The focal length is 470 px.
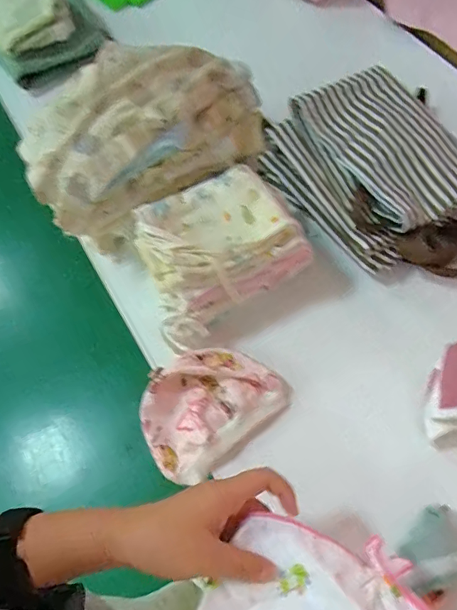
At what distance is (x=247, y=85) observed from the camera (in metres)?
0.58

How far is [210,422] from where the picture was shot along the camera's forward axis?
46.0cm

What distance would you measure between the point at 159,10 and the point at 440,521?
0.86m

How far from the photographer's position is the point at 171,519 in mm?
332

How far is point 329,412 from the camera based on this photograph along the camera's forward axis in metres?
0.51

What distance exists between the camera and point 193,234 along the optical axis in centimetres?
49.3

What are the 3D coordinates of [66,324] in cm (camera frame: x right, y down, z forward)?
(-23.5, 2.8, 67.8)

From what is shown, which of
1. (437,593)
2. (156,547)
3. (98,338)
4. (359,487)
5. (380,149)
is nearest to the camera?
(156,547)

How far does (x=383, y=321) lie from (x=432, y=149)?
20.3 centimetres

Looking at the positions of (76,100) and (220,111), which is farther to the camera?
(220,111)

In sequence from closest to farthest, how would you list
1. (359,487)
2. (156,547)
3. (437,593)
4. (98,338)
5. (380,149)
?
(156,547)
(437,593)
(359,487)
(380,149)
(98,338)

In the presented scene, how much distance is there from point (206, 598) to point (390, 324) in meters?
0.33

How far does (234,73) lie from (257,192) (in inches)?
6.56

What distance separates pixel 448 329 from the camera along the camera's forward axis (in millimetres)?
517

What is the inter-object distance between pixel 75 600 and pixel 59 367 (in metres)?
0.41

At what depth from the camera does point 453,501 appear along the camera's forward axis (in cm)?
44.8

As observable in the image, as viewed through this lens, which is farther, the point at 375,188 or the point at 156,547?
the point at 375,188

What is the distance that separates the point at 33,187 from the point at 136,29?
0.46 metres

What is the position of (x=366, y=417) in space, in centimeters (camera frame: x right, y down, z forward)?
(15.0, 12.1, 50.6)

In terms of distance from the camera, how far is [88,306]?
666 mm

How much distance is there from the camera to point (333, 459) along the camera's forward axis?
50.0cm

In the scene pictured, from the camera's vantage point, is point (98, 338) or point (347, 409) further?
point (98, 338)

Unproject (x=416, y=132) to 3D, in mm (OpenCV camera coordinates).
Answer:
(216, -198, 537)
